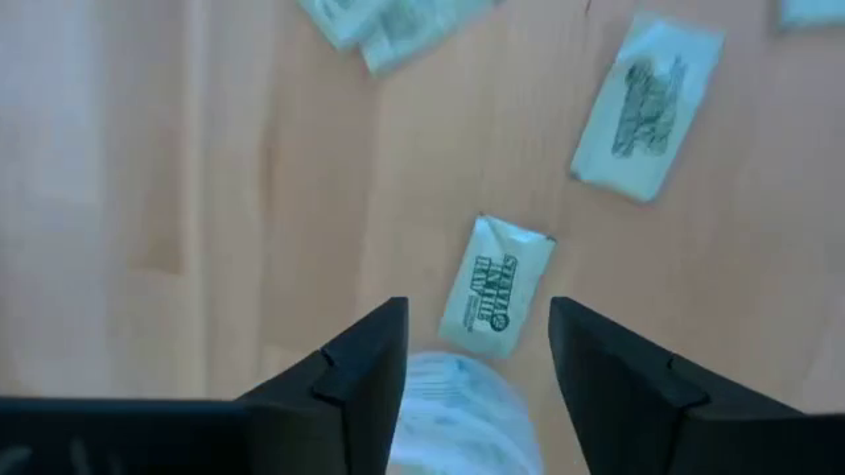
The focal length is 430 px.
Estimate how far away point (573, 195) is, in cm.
17.0
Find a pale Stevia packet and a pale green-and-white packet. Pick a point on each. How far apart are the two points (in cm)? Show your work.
Pale Stevia packet: pixel (650, 98), depth ~ 15.8 cm
Pale green-and-white packet: pixel (417, 21), depth ~ 16.7 cm
Offset across the image ~ 9.2 cm
Depth offset = 16.7 - 15.8 = 0.9 cm
Total distance = sqrt(offset across the image**2 + depth offset**2) = sqrt(9.2**2 + 0.9**2) = 9.2 cm
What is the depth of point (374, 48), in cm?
17.2
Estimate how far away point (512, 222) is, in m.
0.177
